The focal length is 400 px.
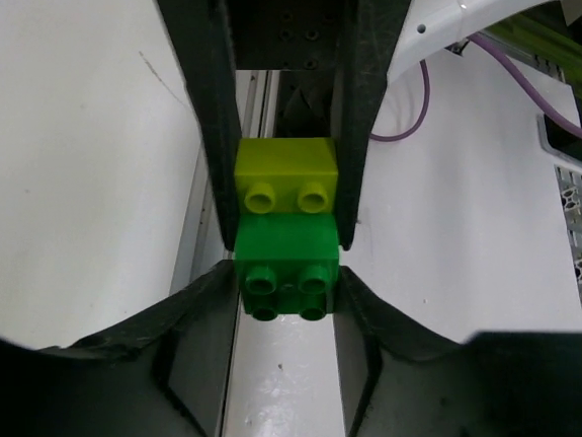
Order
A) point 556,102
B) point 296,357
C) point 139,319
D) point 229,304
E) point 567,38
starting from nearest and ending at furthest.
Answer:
point 139,319, point 229,304, point 296,357, point 556,102, point 567,38

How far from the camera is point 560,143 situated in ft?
2.210

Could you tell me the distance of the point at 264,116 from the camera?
47.5cm

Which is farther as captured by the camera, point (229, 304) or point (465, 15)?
point (465, 15)

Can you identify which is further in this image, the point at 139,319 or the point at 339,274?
the point at 339,274

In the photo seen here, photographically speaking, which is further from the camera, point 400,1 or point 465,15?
point 465,15

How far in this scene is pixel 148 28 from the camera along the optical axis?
0.454 meters

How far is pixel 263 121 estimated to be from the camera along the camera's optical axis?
18.60 inches

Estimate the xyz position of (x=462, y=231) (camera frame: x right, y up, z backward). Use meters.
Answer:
(0.231, -0.018, -0.531)

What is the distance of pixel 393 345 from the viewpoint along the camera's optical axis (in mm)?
72

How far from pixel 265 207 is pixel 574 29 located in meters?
3.276

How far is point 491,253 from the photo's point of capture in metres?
0.538

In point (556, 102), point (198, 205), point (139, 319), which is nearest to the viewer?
point (139, 319)

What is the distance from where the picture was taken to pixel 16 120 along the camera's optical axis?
0.365m

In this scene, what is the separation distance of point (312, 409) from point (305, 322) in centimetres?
8.0

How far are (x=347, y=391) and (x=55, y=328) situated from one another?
0.297 meters

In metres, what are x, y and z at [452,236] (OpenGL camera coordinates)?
(0.215, -0.024, -0.522)

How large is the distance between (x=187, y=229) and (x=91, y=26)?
0.243 m

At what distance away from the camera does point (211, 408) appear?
0.399 ft

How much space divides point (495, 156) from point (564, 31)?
2571mm

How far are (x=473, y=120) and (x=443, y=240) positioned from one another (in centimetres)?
23.2

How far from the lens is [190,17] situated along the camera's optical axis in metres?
0.105

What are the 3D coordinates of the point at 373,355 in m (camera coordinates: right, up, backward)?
(0.016, -0.026, -0.075)
